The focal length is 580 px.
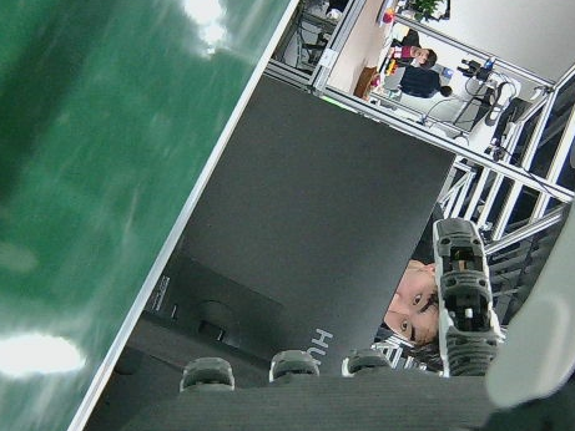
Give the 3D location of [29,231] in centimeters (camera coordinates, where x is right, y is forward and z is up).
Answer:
(-5.5, 12.7, -0.3)

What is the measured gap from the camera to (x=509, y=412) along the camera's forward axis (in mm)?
70

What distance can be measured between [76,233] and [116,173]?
1.9cm

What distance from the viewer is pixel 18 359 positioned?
15.3cm

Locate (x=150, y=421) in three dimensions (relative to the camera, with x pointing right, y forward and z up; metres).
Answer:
(-0.020, 0.087, -0.031)

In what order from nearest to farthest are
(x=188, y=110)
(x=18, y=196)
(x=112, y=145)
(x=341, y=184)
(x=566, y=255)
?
(x=566, y=255)
(x=18, y=196)
(x=112, y=145)
(x=188, y=110)
(x=341, y=184)

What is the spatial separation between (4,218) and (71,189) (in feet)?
0.078

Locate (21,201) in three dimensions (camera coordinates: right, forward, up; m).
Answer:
(-0.052, 0.118, 0.003)

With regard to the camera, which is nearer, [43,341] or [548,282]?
[548,282]

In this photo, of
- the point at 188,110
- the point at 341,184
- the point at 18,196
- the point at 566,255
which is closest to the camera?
the point at 566,255

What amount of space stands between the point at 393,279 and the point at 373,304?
1.28 inches

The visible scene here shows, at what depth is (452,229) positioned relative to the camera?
8.46 inches

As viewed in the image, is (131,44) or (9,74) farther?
(131,44)

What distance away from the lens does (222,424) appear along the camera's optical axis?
85 mm

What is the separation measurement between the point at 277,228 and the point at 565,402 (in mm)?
535

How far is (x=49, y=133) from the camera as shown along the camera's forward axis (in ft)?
0.382

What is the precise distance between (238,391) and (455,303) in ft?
0.397

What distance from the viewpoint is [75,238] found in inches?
6.06

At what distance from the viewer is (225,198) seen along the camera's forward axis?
2.008 feet

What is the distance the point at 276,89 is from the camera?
0.591 meters

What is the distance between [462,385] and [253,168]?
518 mm

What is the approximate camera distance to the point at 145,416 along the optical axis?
0.291 feet

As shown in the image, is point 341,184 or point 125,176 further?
point 341,184
